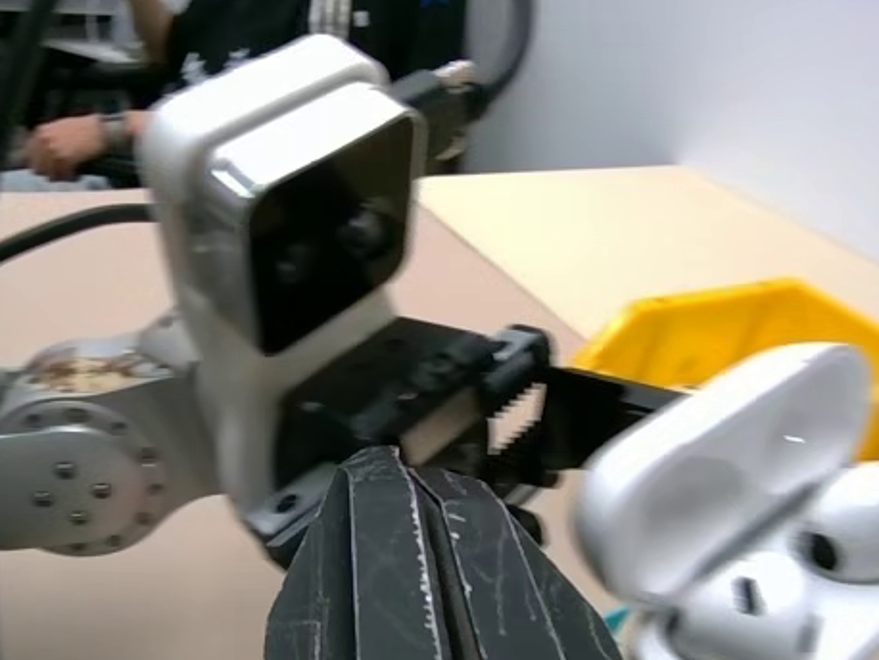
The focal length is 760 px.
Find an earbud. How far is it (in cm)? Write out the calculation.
Pixel: (870, 524)
Opposite edges: (875, 463), (875, 582)
Apparent size = 582 − 463 = 119 px
Real size ≈ 1.9 cm
Depth = focal length × real size / apparent size = 760 × 1.9 / 119 = 12.1 cm
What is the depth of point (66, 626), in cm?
30.2
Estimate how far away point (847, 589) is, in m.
0.119
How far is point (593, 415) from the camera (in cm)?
17.7
